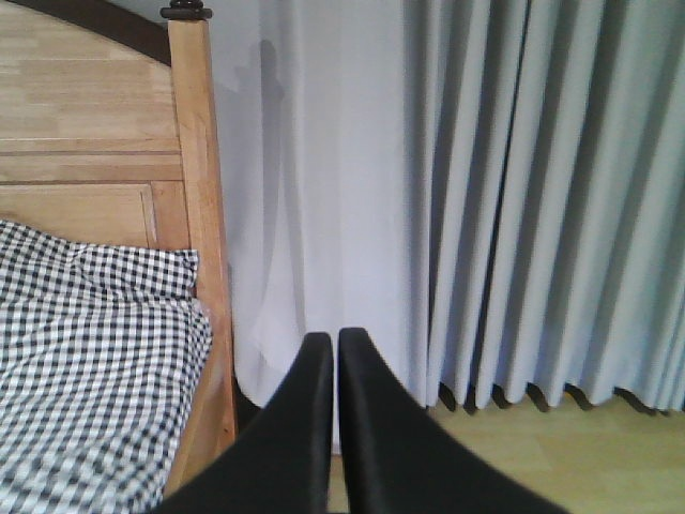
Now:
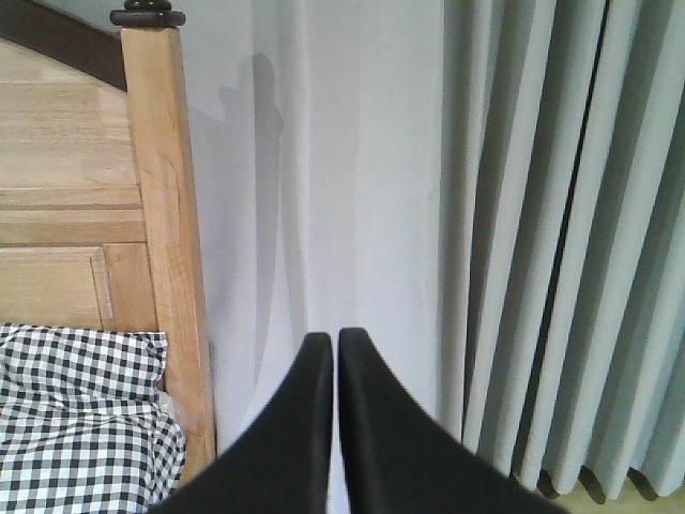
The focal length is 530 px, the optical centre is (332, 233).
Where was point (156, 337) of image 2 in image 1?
[190, 254]
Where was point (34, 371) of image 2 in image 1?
[101, 274]
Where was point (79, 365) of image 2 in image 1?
[134, 271]
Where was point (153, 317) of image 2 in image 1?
[187, 238]
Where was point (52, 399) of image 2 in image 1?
[115, 294]
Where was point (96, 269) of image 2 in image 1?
[145, 201]
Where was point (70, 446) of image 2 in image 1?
[135, 316]
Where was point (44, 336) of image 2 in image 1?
[107, 251]
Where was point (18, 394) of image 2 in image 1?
[91, 289]
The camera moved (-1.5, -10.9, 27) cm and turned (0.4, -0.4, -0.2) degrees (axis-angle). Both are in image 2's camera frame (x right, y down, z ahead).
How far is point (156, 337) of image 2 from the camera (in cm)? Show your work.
In image 1: (190, 254)
Lens distortion: small
Corrected for the turn = (190, 254) rotated by (-0.4, 0.4, 0.2) degrees = (194, 257)
Parallax in y = 257 - 337 = -80 px
Pixels from centre = 257 - 233 = 24 px
Depth = (focal length × move down - pixels from centre × move ahead) / parallax = (530 × (-10.9) - 24 × 27) / (-80) = (-5777 - 648) / (-80) = -6425 / (-80) = 80.3 cm
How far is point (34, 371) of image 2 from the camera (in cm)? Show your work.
In image 1: (101, 274)
Lens distortion: small
Corrected for the turn = (101, 274) rotated by (-0.4, 0.4, 0.2) degrees = (105, 277)
Parallax in y = 277 - 371 = -94 px
Pixels from centre = 277 - 233 = 44 px
Depth = (focal length × move down - pixels from centre × move ahead) / parallax = (530 × (-10.9) - 44 × 27) / (-94) = (-5777 - 1188) / (-94) = -6965 / (-94) = 74.1 cm
